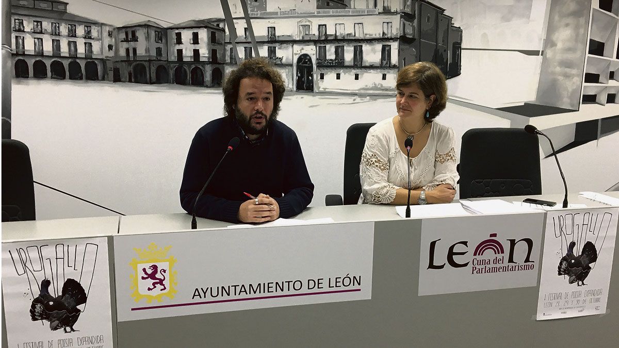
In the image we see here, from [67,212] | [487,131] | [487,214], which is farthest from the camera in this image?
[67,212]

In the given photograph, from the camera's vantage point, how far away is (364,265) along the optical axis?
1453 millimetres

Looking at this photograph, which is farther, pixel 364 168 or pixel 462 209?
pixel 364 168

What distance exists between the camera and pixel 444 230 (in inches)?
59.4

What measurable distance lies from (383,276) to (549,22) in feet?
10.0

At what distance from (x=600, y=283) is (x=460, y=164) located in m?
0.91

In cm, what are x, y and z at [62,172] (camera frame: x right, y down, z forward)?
(-176, -1, 312)

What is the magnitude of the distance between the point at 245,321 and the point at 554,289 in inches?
45.4

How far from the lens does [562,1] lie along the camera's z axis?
3.50 metres

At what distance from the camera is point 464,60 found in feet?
11.6

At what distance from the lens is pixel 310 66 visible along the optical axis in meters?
3.35

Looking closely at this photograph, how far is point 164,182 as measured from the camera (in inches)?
130

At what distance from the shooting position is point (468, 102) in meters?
3.57

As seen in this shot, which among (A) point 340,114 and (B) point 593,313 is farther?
(A) point 340,114

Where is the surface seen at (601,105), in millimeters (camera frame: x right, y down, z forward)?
(2517, -592, 3791)

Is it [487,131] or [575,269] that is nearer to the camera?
[575,269]

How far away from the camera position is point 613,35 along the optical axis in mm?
3691

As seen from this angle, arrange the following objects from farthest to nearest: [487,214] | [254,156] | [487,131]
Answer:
[487,131] → [254,156] → [487,214]

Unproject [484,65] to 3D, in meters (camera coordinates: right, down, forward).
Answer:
(1.40, -0.87, 3.52)

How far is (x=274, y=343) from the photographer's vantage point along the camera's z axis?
142 centimetres

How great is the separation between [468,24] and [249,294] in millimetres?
2960

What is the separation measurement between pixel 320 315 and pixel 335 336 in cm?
10

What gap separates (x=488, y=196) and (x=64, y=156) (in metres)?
2.82
